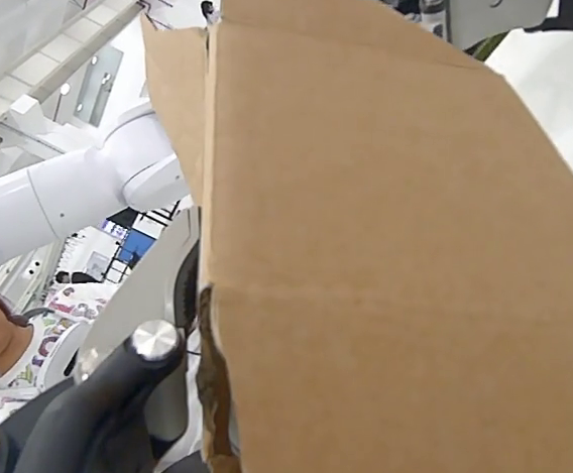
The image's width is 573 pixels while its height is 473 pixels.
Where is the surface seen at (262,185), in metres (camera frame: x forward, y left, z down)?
(0.079, 0.004, -0.009)

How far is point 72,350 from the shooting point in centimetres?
88.7

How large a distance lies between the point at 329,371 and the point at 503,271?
32mm

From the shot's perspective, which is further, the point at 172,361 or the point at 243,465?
the point at 172,361

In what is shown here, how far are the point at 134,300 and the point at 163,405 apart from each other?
23 millimetres

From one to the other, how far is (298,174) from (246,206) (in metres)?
0.012

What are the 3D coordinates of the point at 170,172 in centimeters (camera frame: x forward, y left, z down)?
(51.3, 12.5, -7.2)

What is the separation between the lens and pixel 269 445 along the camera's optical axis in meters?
0.060

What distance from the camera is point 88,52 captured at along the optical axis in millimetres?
5474

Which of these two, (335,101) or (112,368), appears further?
(335,101)

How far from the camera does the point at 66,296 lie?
39.33 inches

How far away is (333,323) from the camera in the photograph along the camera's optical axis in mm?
69

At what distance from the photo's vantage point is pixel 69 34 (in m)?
5.488

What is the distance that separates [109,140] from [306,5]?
18.50 inches

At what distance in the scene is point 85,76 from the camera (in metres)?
5.549

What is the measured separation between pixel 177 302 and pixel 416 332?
45 millimetres

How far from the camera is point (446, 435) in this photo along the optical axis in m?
0.065

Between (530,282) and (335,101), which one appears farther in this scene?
(335,101)

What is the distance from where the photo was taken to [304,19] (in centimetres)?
11.6

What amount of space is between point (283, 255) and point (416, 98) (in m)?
0.052

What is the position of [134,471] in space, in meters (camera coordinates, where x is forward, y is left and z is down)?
(0.079, 0.025, 0.039)
